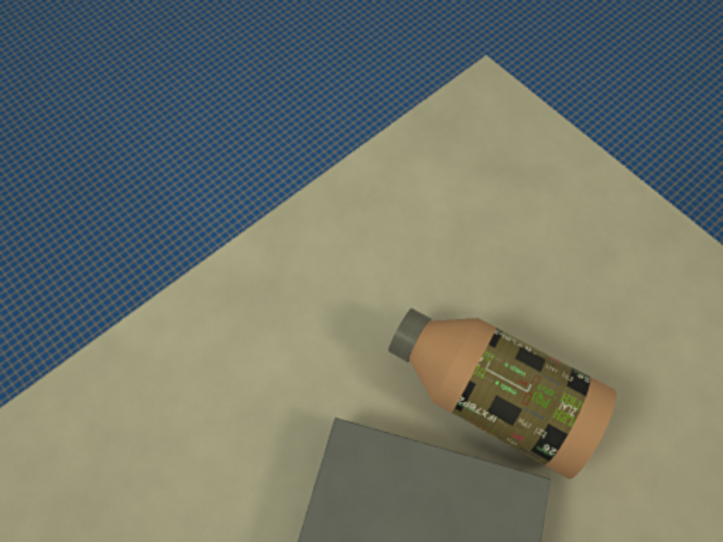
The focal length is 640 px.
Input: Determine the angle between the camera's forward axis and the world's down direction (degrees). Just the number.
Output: 24
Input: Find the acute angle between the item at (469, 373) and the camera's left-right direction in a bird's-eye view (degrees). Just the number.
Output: 30
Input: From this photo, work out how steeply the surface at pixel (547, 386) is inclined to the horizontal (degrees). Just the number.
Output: 6
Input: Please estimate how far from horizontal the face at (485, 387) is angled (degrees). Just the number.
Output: 29
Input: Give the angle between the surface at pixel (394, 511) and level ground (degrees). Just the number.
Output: 0
